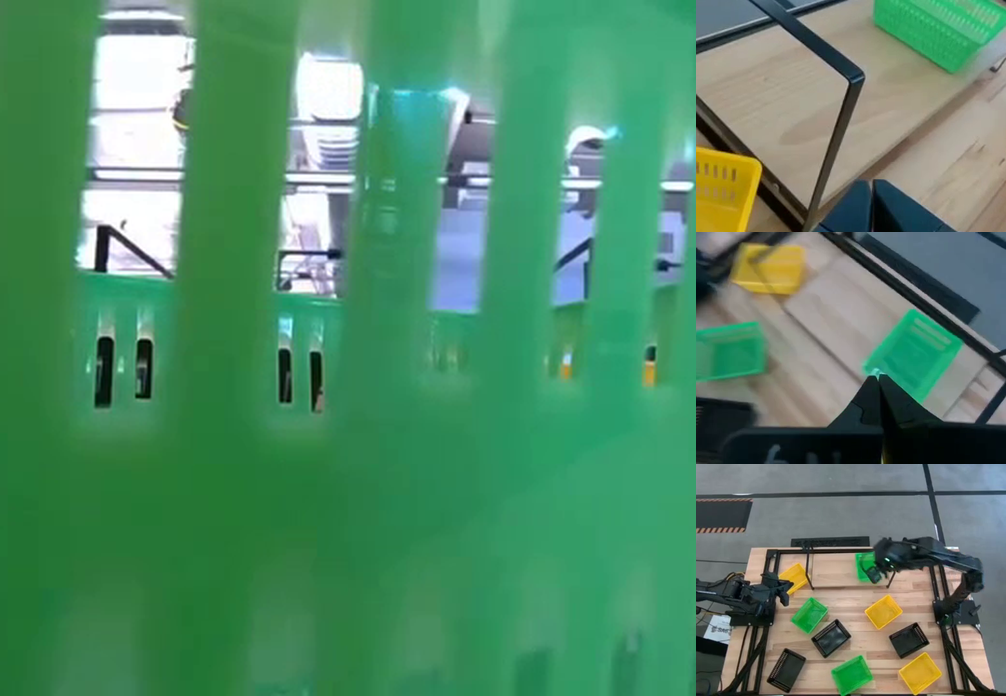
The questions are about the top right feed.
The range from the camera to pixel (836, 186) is 285 mm.
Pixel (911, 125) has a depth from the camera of 351 mm.
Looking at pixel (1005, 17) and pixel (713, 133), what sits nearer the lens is pixel (713, 133).
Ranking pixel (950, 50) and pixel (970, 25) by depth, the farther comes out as pixel (970, 25).
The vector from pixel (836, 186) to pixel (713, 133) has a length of 127 mm.
